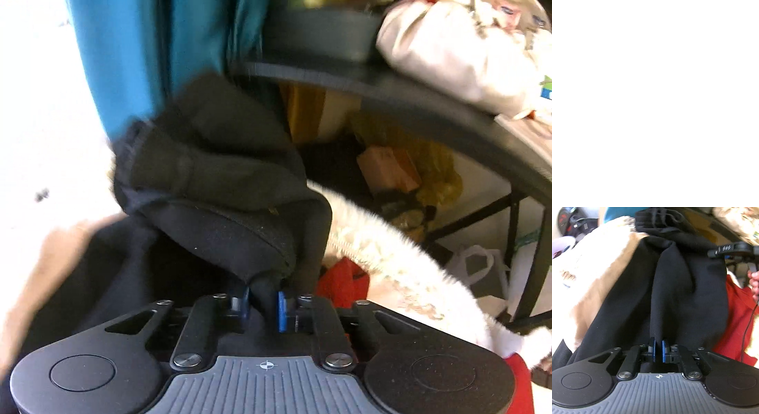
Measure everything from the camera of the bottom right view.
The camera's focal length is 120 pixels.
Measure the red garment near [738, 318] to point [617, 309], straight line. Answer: 11.1 inches
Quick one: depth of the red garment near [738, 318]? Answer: 9.8 inches
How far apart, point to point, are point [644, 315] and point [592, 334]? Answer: 3.5 inches
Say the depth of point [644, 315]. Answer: 7.7 inches
